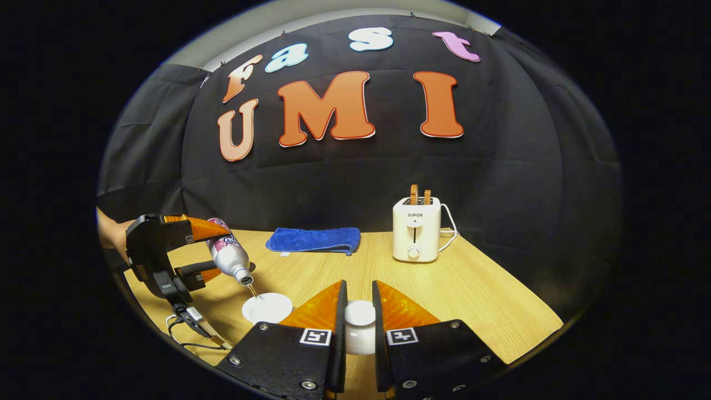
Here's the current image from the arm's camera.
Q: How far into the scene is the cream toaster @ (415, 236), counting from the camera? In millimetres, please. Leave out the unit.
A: 400
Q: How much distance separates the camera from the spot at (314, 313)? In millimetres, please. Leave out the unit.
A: 94
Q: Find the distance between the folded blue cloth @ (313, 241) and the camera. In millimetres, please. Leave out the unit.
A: 576
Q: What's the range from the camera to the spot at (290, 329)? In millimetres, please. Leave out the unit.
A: 67
